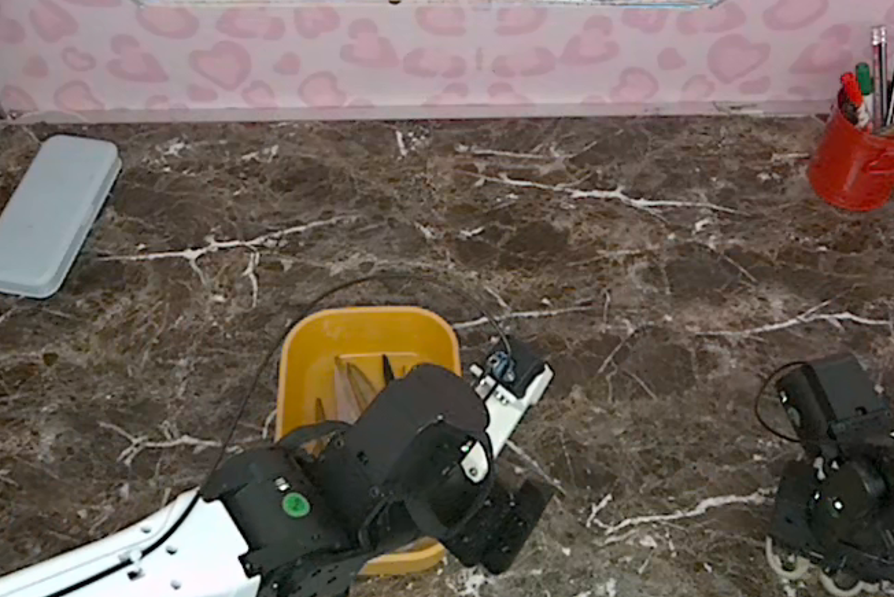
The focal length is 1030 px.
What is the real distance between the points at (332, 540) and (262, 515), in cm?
4.0
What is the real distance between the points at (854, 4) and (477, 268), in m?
0.524
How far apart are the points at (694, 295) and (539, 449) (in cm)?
24.4
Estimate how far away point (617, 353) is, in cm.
102.2
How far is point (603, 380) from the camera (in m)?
1.005
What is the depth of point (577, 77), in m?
1.239
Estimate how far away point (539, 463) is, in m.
0.949
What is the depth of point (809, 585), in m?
0.874
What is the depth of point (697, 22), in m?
1.185
